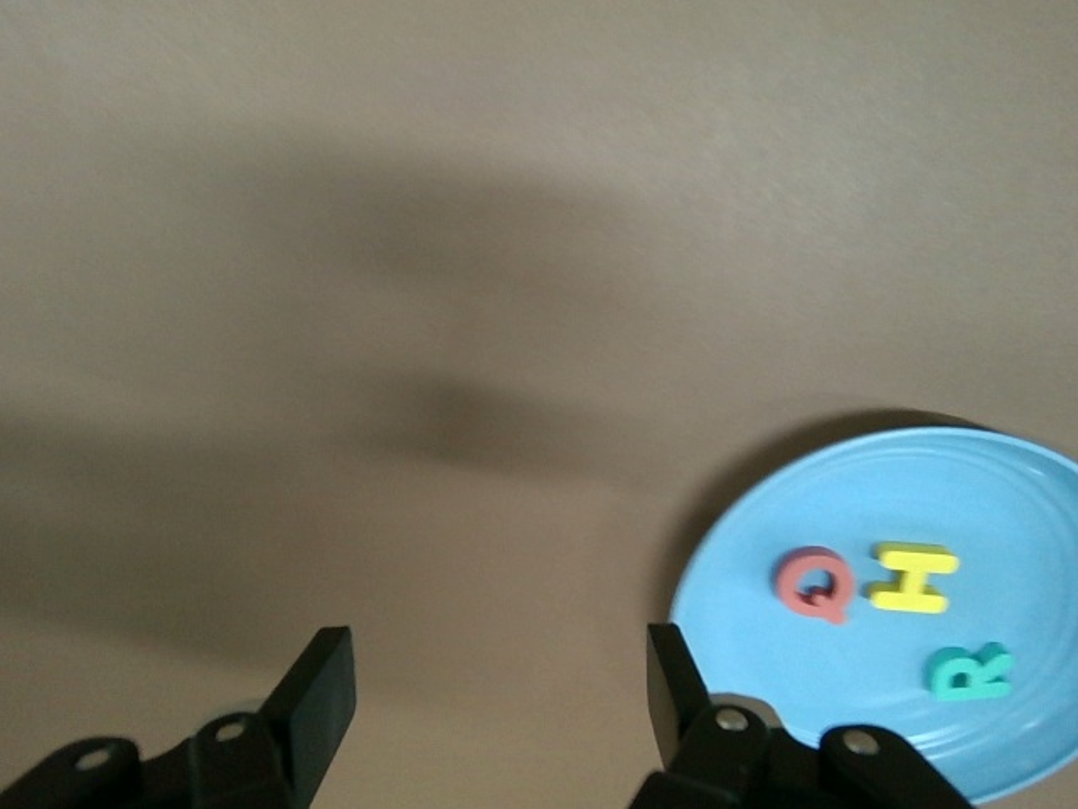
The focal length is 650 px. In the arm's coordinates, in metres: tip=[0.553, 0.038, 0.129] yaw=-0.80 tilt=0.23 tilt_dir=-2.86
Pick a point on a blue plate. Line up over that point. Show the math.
Blue plate: at (1009, 506)
Where the gripper would land: (546, 450)
Gap right in the picture: about 0.196 m
Gap up in the picture: about -0.019 m
Picture right, in the arm's axes = (cos(yaw), sin(yaw)) = (cos(-0.80), sin(-0.80)) = (0.697, -0.717)
Picture up, in the arm's axes = (-sin(yaw), cos(yaw)) = (0.717, 0.697)
Move = gap right * picture right + gap up * picture up = 0.196 * (0.697, -0.717) + (-0.019) * (0.717, 0.697) = (0.123, -0.154) m
New position = tip + move = (0.553, 0.038) + (0.123, -0.154) = (0.676, -0.116) m
Length of the move = sqrt(0.123^2 + (-0.154)^2) = 0.197 m
Already lined up (within 0.02 m)? 0.197 >= 0.02, so no
